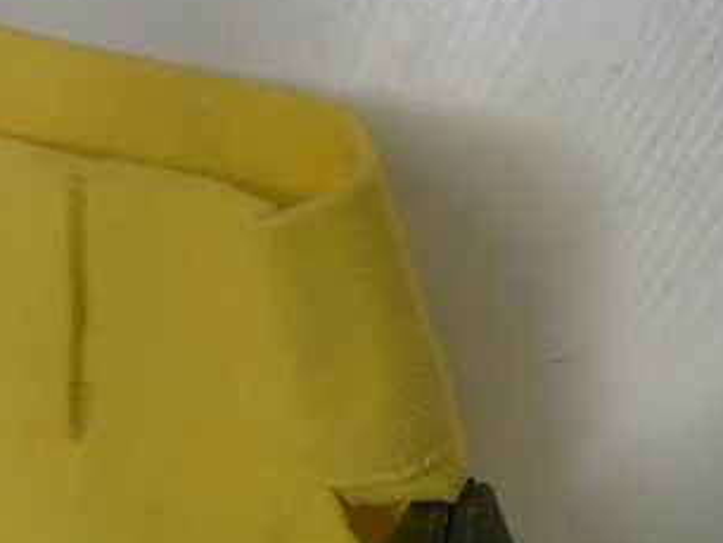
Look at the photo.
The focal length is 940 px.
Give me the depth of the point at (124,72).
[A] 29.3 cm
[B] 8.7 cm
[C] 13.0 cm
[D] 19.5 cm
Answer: D
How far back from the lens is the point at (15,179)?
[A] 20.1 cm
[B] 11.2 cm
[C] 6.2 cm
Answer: A
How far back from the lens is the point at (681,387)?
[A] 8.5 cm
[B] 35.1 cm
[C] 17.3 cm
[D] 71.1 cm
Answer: C
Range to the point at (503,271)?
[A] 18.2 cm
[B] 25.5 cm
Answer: A
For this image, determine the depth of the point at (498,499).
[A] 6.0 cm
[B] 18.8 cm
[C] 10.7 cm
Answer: B
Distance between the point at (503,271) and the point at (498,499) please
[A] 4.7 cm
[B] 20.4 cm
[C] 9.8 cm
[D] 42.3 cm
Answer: A
